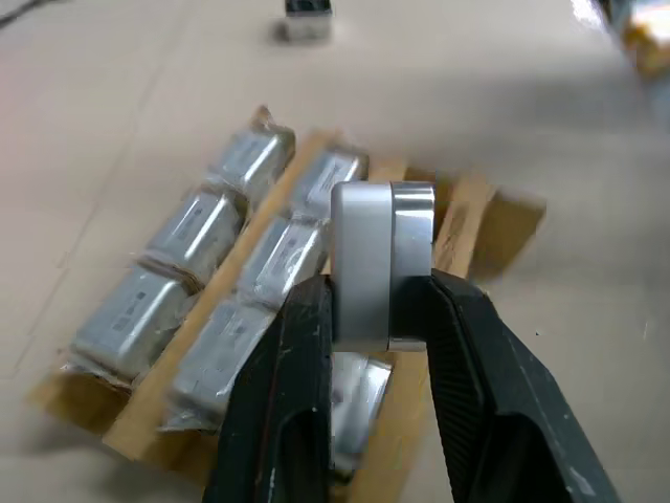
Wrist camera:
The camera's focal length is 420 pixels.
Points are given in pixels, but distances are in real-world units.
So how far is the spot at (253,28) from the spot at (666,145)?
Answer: 0.339 m
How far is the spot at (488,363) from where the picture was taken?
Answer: 0.064 m
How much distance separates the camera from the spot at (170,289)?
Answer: 0.173 m
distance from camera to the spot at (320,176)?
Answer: 0.200 m
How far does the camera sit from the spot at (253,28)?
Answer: 0.370 m
